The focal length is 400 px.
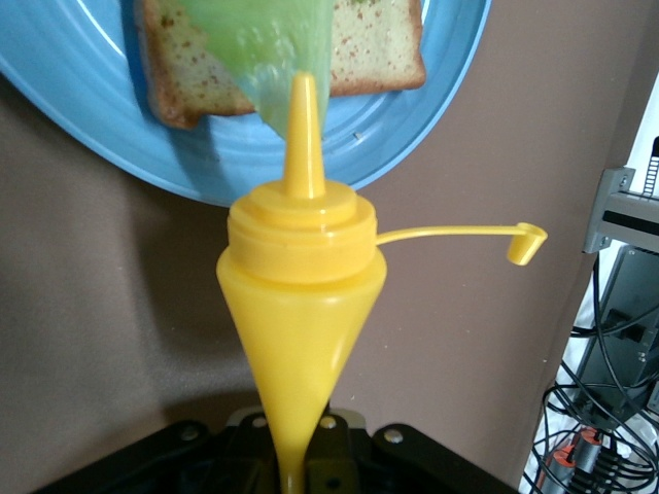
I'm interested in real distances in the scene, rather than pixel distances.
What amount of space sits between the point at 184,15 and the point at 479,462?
0.475m

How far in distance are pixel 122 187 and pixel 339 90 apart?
0.094 metres

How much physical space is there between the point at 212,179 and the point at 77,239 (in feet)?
0.183

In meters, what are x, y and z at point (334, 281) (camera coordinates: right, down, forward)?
(0.001, 0.008, 0.093)

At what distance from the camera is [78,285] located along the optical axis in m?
0.155

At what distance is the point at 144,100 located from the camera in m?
0.138

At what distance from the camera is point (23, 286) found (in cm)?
14.5

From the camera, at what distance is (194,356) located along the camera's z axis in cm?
19.2

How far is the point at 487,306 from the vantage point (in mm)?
325

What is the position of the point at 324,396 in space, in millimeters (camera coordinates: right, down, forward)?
(-2, 40, 107)

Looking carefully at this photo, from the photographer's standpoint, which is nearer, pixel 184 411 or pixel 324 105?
pixel 324 105

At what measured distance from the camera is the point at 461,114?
0.237 meters

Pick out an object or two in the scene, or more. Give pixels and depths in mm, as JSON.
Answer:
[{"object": "yellow bottle", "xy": [301, 309], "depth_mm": 90}, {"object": "bread slice", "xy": [370, 50], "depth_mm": 163}, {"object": "blue plate", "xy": [412, 124], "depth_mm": 189}]

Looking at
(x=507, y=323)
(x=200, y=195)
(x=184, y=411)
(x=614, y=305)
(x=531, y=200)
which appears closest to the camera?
(x=200, y=195)

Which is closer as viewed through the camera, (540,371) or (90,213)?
(90,213)

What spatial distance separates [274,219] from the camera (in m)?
0.091

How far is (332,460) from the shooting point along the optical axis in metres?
0.094

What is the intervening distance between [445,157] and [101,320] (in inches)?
7.88
